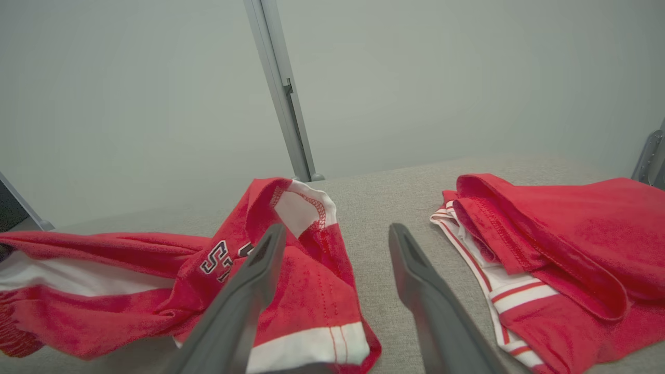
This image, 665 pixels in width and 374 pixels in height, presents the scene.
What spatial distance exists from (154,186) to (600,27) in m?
1.26

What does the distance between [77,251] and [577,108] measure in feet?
3.18

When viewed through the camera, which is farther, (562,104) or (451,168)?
(562,104)

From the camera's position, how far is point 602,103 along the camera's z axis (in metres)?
0.61

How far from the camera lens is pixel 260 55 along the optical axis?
24.13 inches

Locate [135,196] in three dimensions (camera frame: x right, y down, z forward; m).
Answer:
(-0.651, -0.043, 0.844)

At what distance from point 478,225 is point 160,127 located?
32.43 inches

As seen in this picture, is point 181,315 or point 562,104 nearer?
point 181,315

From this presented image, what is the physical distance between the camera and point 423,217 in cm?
28.3

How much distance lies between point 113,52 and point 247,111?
35.0cm

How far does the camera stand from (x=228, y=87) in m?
0.65

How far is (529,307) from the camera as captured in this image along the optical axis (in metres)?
0.16

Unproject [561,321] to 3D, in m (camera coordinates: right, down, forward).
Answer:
(0.142, 0.070, 0.152)

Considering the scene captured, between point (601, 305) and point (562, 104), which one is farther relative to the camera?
point (562, 104)

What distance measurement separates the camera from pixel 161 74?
64.0cm

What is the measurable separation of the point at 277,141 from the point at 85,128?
0.56 m

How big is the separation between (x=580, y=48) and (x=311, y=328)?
0.84m

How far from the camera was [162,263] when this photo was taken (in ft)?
0.62

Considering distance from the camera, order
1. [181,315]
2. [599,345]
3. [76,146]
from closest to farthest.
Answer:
[599,345] < [181,315] < [76,146]

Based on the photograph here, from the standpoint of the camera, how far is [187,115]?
695 mm

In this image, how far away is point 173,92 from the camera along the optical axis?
2.175 feet

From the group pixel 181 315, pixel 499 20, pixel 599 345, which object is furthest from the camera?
pixel 499 20

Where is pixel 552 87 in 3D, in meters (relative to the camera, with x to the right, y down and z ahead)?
(0.544, -0.299, 0.605)
